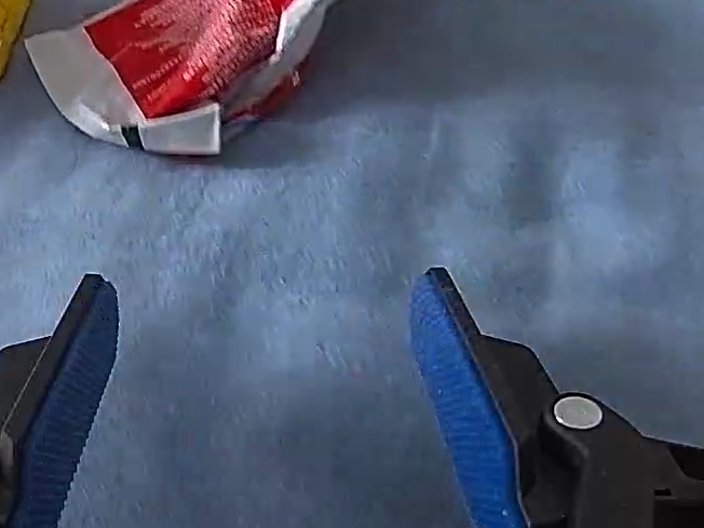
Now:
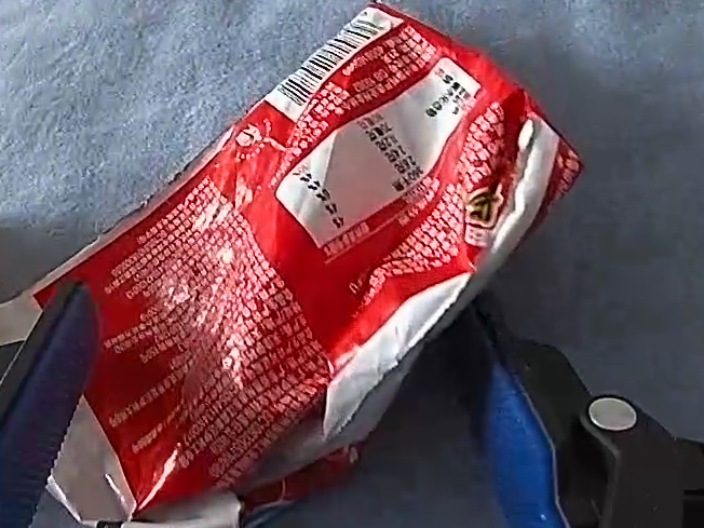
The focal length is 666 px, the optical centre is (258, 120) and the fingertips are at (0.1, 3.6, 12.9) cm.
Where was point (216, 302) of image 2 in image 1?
[213, 13]
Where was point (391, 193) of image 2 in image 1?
out of view
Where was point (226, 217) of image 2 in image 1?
out of view
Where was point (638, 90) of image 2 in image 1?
out of view
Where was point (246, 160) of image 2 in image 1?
out of view
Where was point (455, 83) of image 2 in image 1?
out of view
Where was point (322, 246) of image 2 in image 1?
out of view
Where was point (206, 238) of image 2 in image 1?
out of view
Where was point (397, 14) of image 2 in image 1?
out of view
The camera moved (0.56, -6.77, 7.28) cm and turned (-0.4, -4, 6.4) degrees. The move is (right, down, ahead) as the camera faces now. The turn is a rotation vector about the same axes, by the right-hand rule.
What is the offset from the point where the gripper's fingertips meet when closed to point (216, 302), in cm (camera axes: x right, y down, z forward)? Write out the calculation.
Match in image 1: (213, 13)
Lens distortion: small
Corrected for the turn = (213, 13) rotated by (0.4, 4, -6.4) degrees = (248, 12)
Parallax in y = 12 - 302 = -290 px
Pixels from centre = 12 - 120 = -108 px
Depth = (focal length · move down - pixels from centre · move ahead) / parallax = (666 · (-6.77) - (-108) · 7.28) / (-290) = (-4508.82 - (-786.24)) / (-290) = -3722.58 / (-290) = 12.8 cm
Right of the camera = (x - centre x) · depth / focal length = (216 - 258) · 12.8 / 666 = -0.8 cm
Down from the camera = (y - centre y) · depth / focal length = (302 - 120) · 12.8 / 666 = 3.5 cm
Offset = (right, down, depth) - fingertips = (-0.8, 3.5, 12.8) - (0.1, 3.6, 12.9) = (-0.9, -0.1, -0.1) cm
Between the fingers? yes
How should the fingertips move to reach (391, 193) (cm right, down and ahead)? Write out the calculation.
Match in image 1: out of view, so can't triangulate
Depth by eye ≈ 11.1 cm
Right of the camera = (x - centre x) · depth / focal length = (391 - 258) · 11.1 / 666 = 2.2 cm
Down from the camera = (y - centre y) · depth / focal length = (193 - 120) · 11.1 / 666 = 1.2 cm
Offset = (right, down, depth) - fingertips = (2.2, 1.2, 11.1) - (0.1, 3.6, 12.9) = (2.1, -2.4, -1.8) cm
Between the fingers? no
